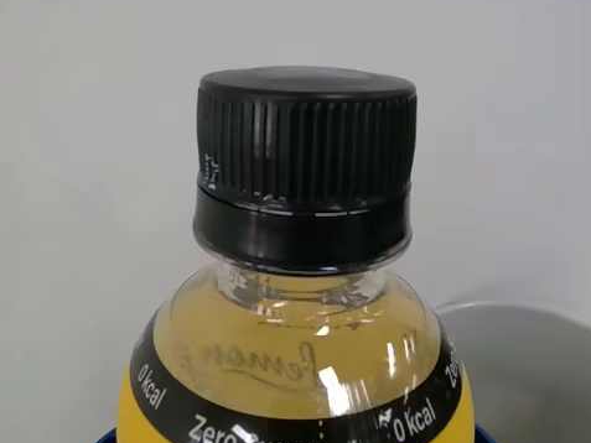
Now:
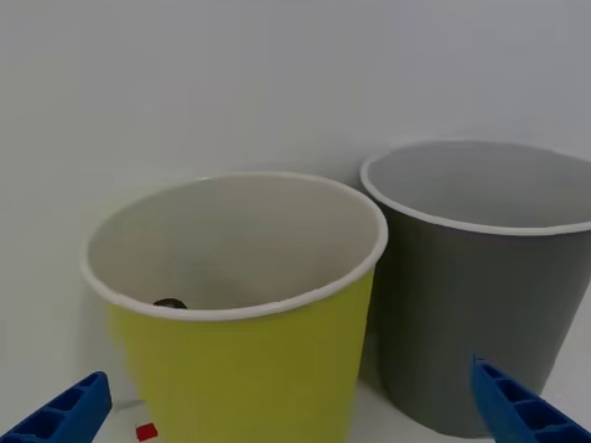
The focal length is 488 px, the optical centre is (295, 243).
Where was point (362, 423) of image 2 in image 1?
out of view
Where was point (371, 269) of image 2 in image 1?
out of view
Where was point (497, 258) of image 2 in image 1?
out of view
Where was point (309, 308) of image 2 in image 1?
out of view
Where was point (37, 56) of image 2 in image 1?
out of view
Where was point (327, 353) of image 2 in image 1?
out of view
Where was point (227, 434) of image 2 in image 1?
out of view
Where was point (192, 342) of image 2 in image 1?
out of view
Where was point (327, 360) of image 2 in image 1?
out of view
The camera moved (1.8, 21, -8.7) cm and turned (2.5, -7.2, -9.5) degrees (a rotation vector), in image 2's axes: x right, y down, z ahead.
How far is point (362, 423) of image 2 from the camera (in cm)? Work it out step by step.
In image 1: out of view, so can't triangulate
Depth ~ 46.7 cm
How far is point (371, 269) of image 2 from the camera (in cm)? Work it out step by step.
In image 1: out of view, so can't triangulate
Depth ~ 29.1 cm
